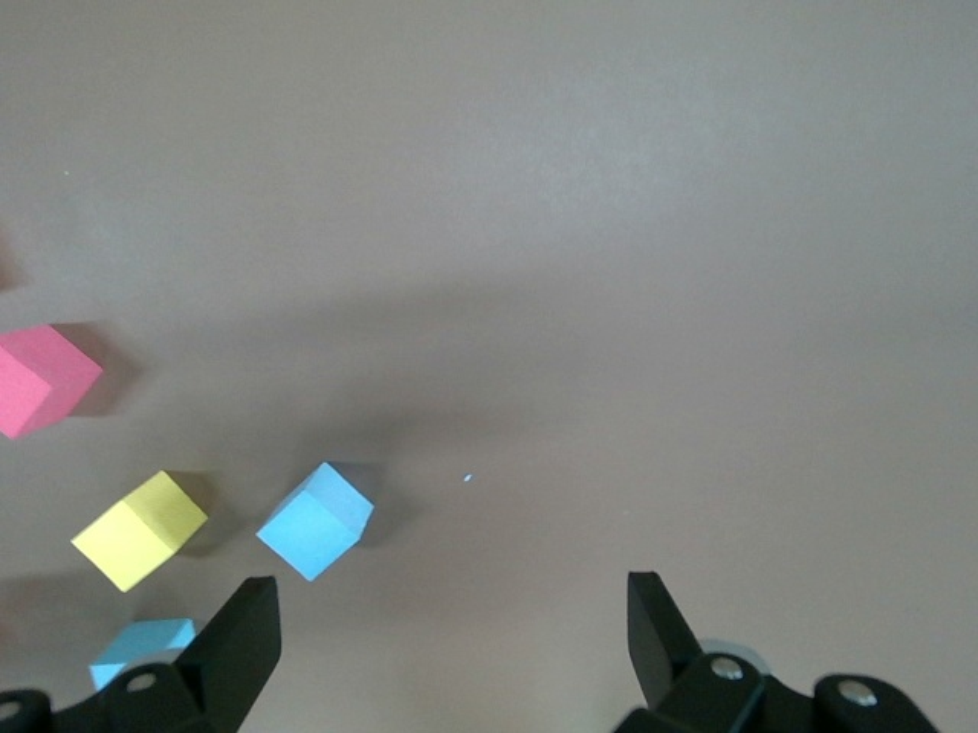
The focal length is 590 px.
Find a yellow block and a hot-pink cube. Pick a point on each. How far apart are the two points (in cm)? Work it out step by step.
Yellow block: pixel (144, 527), depth ≈ 47.7 cm
Hot-pink cube: pixel (46, 374), depth ≈ 45.8 cm
Gap across the image ≈ 14.1 cm
Depth gap = 47.7 − 45.8 = 1.9 cm
Straight-line distance = √(gap across the image² + depth gap²) = √(14.1² + 1.9²) = 14.2 cm
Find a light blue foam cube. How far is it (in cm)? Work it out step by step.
Location: (321, 519)
Edge pixels: (283, 558), (354, 487)
Size in the image = √((354 − 283)² + (558 − 487)²) = 100 px
True size ≈ 8.1 cm
Distance = focal length × true size ÷ size in the image = 590 × 8.1 ÷ 100 = 47.8 cm
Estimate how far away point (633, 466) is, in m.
0.523
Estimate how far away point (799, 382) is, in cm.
50.2
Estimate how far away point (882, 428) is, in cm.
51.0
